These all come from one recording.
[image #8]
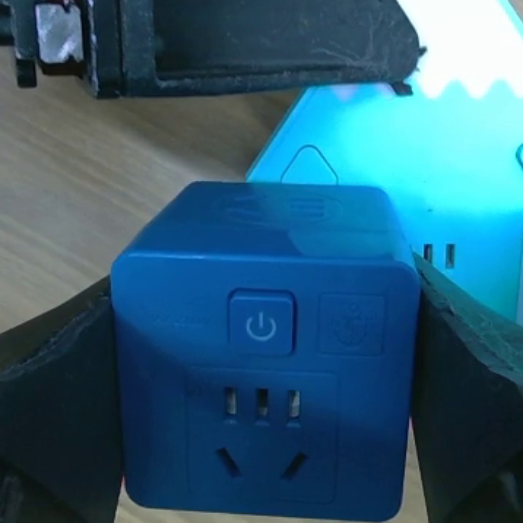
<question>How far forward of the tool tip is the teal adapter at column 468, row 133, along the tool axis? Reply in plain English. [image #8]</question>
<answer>Ignoring sideways offset, the teal adapter at column 468, row 133 is ahead of the fingertips along the gripper's pointing direction by 3.4 cm.</answer>
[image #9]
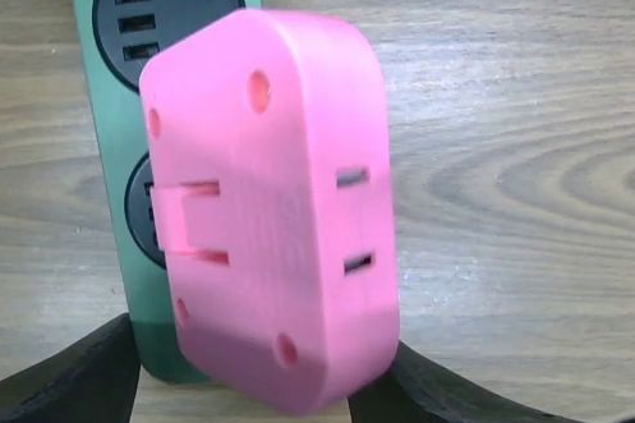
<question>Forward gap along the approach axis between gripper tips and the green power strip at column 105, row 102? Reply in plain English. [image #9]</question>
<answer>Counting only the direction the gripper points, the green power strip at column 105, row 102 is ahead of the jaw tips by 2.9 cm.</answer>
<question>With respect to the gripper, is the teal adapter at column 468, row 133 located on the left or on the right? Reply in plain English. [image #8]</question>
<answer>To line up with the teal adapter at column 468, row 133, the gripper must shift right.</answer>
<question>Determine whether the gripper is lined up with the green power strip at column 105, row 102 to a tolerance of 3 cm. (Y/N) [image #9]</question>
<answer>N</answer>
